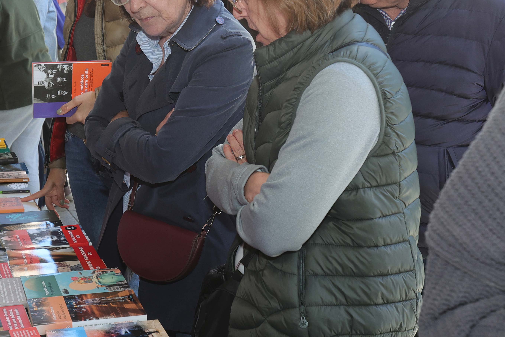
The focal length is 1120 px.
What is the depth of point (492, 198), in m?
1.377
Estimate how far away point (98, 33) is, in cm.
293.0
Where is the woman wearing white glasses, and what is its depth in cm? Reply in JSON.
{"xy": [165, 117], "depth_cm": 237.6}
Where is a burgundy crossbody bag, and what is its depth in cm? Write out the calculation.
Pixel: (159, 245)
Opposite edges: (117, 233), (201, 256)
Size in pixels = √((201 − 117)² + (256 − 233)²) = 87 px
Physical size ≈ 17.7 cm
Depth = focal length × physical size / size in pixels = 1120 × 17.7 / 87 = 227.9 cm
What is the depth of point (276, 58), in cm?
195.2
